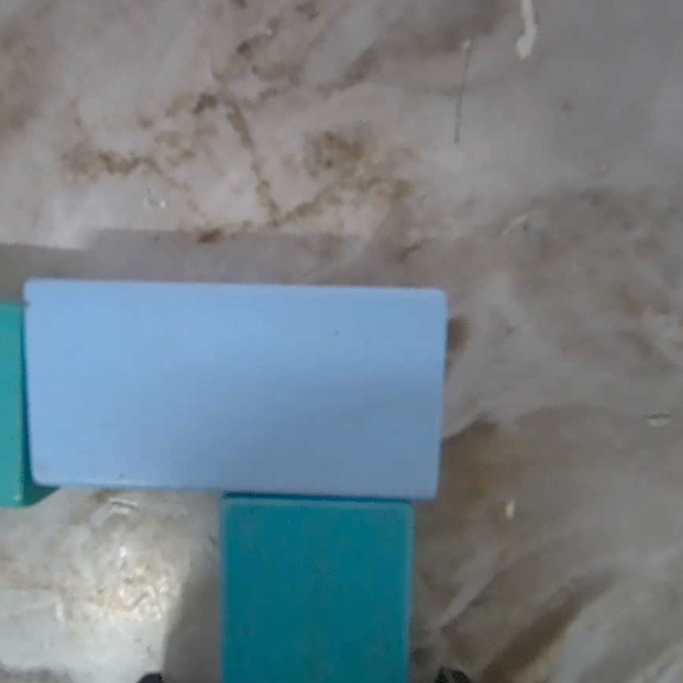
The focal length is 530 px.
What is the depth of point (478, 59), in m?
0.082
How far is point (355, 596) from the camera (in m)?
0.079
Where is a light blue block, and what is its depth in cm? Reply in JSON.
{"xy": [191, 385], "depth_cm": 7.6}
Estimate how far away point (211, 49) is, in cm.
8.3
